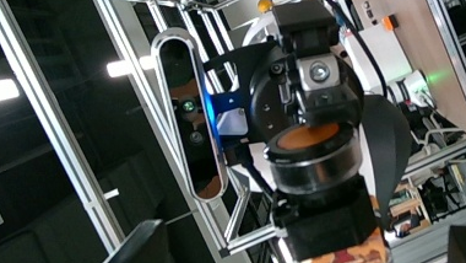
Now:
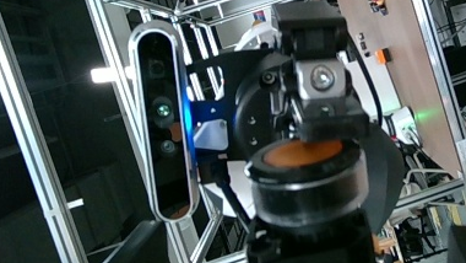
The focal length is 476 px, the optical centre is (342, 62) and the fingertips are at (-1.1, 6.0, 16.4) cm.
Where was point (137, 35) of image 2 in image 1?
[158, 42]
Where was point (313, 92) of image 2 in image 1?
[313, 84]
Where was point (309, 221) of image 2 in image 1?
[318, 189]
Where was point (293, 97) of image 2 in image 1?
[297, 89]
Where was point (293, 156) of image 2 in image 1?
[301, 139]
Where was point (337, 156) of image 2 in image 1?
[336, 136]
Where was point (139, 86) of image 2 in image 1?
[164, 86]
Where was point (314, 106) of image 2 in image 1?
[315, 96]
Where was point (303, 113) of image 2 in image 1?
[306, 103]
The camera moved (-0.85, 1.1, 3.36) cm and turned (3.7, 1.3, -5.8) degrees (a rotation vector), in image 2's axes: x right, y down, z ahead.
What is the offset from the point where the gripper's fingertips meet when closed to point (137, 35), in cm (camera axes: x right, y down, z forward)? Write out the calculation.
Same point in image 1: (158, 42)
Lens distortion: small, but the shift is too small to rely on once the turn is undone
Depth by eye ≈ 26.6 cm
Right of the camera = (x - centre x) × depth / focal length = (137 - 342) × 26.6 / 476 = -11.5 cm
Down from the camera = (y - centre y) × depth / focal length = (35 - 62) × 26.6 / 476 = -1.5 cm
Offset = (right, down, depth) - fingertips = (-11.5, -1.5, 26.6) - (-1.1, 6.0, 16.4) = (-10.4, -7.5, 10.2) cm
Between the fingers? no
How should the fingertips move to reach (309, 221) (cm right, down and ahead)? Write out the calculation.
Same point in image 1: (318, 189)
Lens distortion: small
Corrected for the turn = (318, 189) rotated by (-3.7, -1.3, 5.8) degrees = (292, 219)
Disparity in x = 292 - 309 = -17 px
Pixels from centre = 292 - 342 = -50 px
Depth = (focal length × move right - pixels from centre × move ahead) / disparity = (476 × (-0.85) - (-50) × 3.36) / (-17) = (-404.6 - (-168)) / (-17) = -236.6 / (-17) = 13.9 cm
Right of the camera = (x - centre x) × depth / focal length = (309 - 342) × 13.9 / 476 = -1.0 cm
Down from the camera = (y - centre y) × depth / focal length = (221 - 62) × 13.9 / 476 = 4.6 cm
Offset = (right, down, depth) - fingertips = (-1.0, 4.6, 13.9) - (-1.1, 6.0, 16.4) = (0.1, -1.4, -2.5) cm
Between the fingers? maybe
